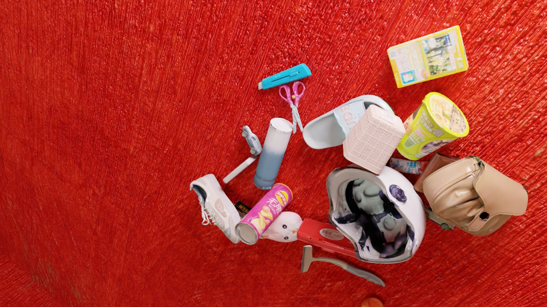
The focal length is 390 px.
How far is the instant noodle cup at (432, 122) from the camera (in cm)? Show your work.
Edge pixels: (396, 148), (463, 114)
Real size parallel to the image plane: about 16.0 cm
Apparent size = sqrt((463 - 396)^2 + (148 - 114)^2) = 75 px
Distance from the camera = focal length * real size / apparent size = 390 * 16.0 / 75 = 83.2 cm
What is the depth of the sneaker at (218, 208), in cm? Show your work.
Edge pixels: (198, 178), (235, 243)
Real size parallel to the image plane: about 23.3 cm
Apparent size = sqrt((235 - 198)^2 + (243 - 178)^2) = 75 px
Distance from the camera = focal length * real size / apparent size = 390 * 23.3 / 75 = 121.2 cm
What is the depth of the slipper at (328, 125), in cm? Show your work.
Edge pixels: (306, 143), (385, 101)
Real size parallel to the image plane: about 21.3 cm
Apparent size = sqrt((385 - 306)^2 + (143 - 101)^2) = 89 px
Distance from the camera = focal length * real size / apparent size = 390 * 21.3 / 89 = 93.3 cm
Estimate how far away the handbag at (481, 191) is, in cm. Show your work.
Edge pixels: (433, 172), (508, 220)
Real size parallel to the image plane: about 18.4 cm
Apparent size = sqrt((508 - 433)^2 + (220 - 172)^2) = 89 px
Distance from the camera = focal length * real size / apparent size = 390 * 18.4 / 89 = 80.6 cm
